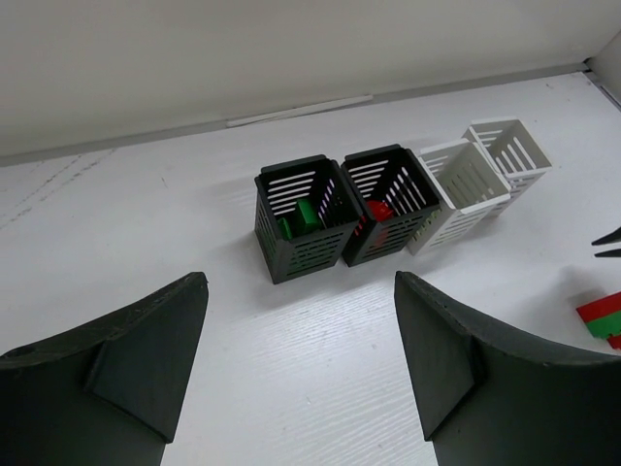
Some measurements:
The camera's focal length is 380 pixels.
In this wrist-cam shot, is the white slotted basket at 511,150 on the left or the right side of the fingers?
right
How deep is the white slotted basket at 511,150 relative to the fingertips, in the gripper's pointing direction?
12.1 inches
